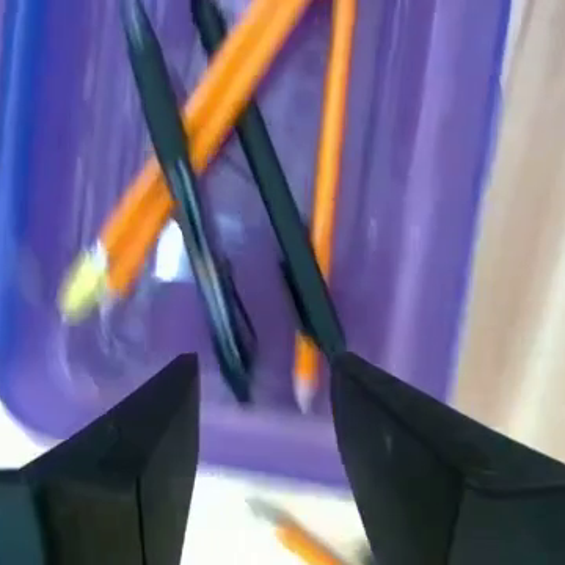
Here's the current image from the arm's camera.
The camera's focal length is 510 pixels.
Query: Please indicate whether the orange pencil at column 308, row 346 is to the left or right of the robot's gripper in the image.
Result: right
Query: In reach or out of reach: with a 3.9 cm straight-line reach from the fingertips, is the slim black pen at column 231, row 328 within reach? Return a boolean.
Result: false
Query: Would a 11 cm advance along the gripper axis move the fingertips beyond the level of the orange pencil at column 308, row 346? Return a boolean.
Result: true
